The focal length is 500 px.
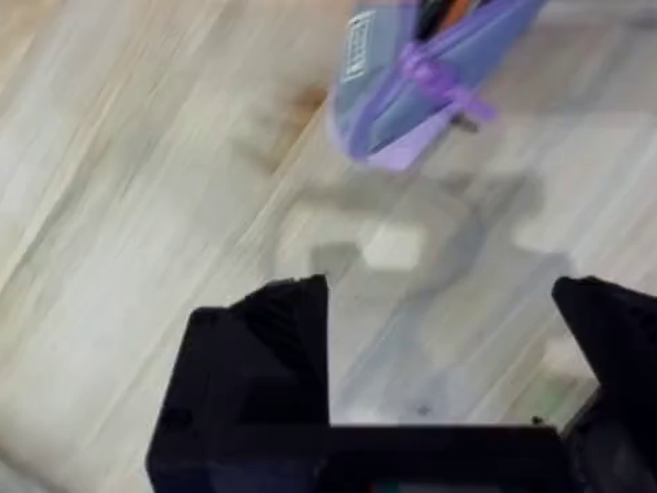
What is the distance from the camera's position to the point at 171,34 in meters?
0.393

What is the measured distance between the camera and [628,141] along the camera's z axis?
35.0 cm

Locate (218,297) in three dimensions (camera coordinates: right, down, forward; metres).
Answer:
(-0.089, 0.041, 0.400)

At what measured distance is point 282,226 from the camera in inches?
15.33

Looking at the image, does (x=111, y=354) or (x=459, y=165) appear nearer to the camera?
(x=459, y=165)

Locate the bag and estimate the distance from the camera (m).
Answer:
(422, 74), 0.277 m

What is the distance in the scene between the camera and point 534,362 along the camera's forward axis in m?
0.367

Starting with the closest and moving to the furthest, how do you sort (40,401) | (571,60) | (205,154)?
1. (571,60)
2. (205,154)
3. (40,401)

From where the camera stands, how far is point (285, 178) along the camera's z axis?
1.269 ft

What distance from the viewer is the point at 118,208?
1.339 feet

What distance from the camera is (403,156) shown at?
0.351 meters

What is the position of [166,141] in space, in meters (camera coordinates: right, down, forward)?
(-0.129, -0.084, 0.399)

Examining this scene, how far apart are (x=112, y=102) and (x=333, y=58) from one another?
181 mm

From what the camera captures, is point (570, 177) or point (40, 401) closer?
point (570, 177)

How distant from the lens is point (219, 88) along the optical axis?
390 millimetres

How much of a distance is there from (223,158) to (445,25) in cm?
18.8

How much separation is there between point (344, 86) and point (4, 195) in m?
0.305

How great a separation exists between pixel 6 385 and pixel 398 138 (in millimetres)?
391
